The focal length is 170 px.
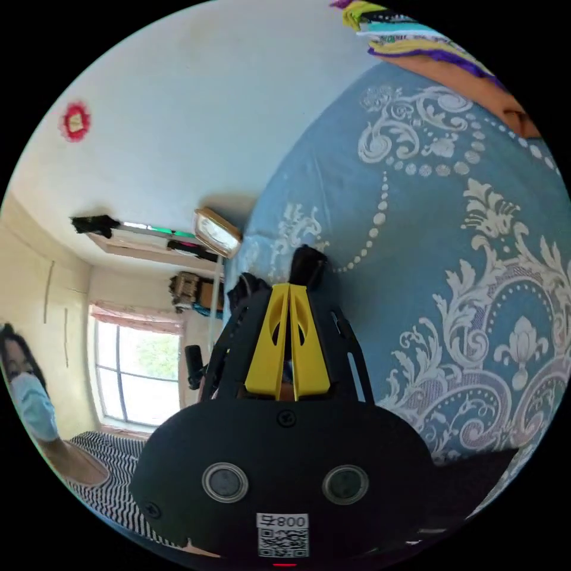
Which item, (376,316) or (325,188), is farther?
(325,188)

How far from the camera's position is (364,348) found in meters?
0.19

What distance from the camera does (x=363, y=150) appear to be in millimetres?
205

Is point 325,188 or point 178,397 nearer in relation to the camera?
point 325,188

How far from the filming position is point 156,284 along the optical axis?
239.0cm

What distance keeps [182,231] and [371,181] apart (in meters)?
1.28

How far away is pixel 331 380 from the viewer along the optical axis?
0.06 meters

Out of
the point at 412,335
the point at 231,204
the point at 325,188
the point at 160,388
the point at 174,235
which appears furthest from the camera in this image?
the point at 160,388

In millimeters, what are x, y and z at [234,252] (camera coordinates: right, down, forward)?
(-344, -248, 1010)

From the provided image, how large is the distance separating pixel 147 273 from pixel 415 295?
3293 mm

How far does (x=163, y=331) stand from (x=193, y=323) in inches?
21.18

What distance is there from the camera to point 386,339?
163mm

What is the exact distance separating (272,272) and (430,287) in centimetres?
39.2

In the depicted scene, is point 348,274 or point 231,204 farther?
point 231,204

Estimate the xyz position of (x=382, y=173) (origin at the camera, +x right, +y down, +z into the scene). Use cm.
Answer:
(13.1, -16.5, 17.7)

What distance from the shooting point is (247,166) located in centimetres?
54.7

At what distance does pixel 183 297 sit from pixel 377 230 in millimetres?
2327

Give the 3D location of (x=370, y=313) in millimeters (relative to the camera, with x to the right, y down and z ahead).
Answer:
(99, 26, 187)

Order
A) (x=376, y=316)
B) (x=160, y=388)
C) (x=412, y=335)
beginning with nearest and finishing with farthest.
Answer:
1. (x=412, y=335)
2. (x=376, y=316)
3. (x=160, y=388)

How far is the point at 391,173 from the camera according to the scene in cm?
16.4

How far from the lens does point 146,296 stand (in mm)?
2281

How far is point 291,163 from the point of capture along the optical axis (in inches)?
17.34

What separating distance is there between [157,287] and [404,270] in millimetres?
3301
